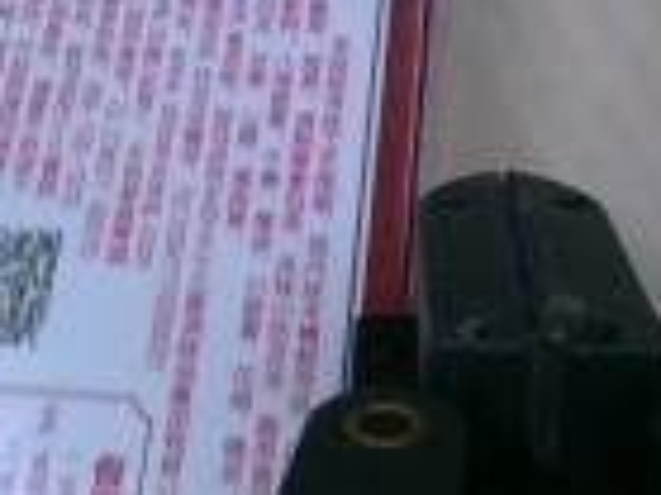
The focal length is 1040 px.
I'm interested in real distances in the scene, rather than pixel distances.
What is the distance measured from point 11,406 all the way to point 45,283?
13mm

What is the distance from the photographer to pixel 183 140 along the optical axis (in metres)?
0.112

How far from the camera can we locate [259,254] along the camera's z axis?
108mm

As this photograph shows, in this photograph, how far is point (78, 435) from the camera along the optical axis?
105 mm

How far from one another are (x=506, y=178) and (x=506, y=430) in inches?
1.25

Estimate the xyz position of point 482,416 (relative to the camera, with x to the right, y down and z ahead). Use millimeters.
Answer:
(11, 12, 74)

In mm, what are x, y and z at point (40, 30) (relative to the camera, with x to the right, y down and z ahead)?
(-33, -25, 118)

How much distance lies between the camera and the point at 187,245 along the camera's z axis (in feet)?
0.357

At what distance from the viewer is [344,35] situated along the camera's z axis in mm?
113

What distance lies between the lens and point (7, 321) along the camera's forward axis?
0.109m

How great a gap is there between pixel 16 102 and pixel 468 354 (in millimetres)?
66

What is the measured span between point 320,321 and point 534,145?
44 millimetres

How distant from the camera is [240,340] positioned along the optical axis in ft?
0.347

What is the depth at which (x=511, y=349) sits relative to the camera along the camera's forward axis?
7.3 cm

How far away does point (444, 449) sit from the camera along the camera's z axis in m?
0.067

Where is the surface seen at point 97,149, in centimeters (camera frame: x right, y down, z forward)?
(-2.5, -1.1, 11.3)

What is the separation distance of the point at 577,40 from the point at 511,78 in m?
0.010
